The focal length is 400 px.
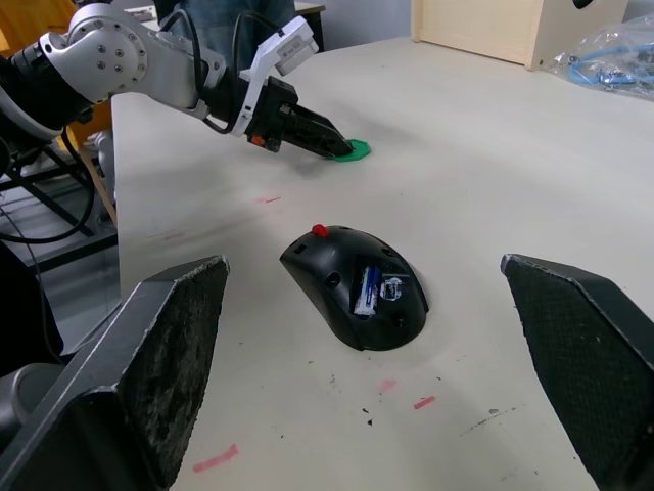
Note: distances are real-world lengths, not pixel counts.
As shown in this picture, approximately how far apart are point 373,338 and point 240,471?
0.090m

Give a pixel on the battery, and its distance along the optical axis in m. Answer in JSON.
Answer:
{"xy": [368, 289], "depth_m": 0.226}

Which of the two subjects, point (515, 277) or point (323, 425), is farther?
point (323, 425)

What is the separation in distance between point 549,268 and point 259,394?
162 mm

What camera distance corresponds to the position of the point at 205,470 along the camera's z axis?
0.574 feet

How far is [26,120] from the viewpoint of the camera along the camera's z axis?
31.3 centimetres

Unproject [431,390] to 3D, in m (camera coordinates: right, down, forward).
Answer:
(0.053, 0.074, 0.195)

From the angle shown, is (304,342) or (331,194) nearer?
(304,342)

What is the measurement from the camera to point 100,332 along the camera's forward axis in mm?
63

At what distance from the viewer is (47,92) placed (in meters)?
0.309

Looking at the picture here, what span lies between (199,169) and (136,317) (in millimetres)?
389

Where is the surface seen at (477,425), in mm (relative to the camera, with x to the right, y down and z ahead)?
(69, 84, 178)

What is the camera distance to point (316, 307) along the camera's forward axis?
0.249 meters

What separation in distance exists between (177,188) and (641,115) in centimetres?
50.6

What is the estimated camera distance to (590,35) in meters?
0.583

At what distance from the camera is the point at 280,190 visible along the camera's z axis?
0.373 m

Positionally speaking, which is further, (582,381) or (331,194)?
(331,194)

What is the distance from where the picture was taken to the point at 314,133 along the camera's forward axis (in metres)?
0.389
